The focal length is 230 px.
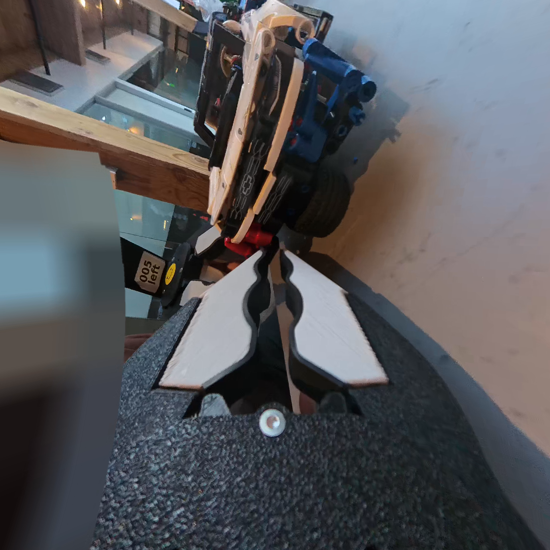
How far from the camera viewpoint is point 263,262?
12.2 cm

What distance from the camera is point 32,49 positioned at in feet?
11.365

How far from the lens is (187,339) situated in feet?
0.251

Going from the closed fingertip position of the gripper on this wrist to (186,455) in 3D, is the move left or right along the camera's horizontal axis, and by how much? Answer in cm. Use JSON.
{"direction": "left", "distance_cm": 1.7}

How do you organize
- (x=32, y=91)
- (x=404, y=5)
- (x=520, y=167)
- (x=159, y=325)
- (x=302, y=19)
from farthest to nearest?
1. (x=32, y=91)
2. (x=159, y=325)
3. (x=404, y=5)
4. (x=302, y=19)
5. (x=520, y=167)

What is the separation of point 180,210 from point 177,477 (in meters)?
4.473

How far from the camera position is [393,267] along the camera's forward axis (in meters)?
0.100

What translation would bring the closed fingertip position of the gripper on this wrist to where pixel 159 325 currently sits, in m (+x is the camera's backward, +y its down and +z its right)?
(-1.725, 0.423, -0.940)

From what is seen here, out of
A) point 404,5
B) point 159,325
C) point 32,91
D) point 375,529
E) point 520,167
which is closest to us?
point 375,529

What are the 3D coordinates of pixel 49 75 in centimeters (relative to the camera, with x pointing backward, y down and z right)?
(-343.0, -297.0, -334.9)

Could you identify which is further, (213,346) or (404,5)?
(404,5)

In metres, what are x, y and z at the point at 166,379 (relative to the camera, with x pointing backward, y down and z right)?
(-0.064, 0.029, -0.030)

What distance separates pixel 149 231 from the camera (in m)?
3.744

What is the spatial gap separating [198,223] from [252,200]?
13.498 feet

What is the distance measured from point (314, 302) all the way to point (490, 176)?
0.229 ft

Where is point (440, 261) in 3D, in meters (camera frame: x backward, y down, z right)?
(-0.082, -0.005, 0.059)

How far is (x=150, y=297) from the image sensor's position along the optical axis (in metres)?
3.342

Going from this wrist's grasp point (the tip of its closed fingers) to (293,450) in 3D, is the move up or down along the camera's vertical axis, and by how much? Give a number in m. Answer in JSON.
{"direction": "down", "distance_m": 0.050}

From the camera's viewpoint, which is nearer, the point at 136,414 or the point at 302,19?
the point at 136,414

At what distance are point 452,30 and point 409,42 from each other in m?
0.025

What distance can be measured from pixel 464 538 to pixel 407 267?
0.076 meters

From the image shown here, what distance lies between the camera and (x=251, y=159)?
0.112 meters

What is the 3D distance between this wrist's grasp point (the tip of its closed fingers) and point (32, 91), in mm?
4944

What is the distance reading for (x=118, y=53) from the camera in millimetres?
4944

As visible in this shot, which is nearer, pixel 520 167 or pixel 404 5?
pixel 520 167

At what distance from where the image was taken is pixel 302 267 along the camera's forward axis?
0.115m

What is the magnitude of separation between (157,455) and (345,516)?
37mm
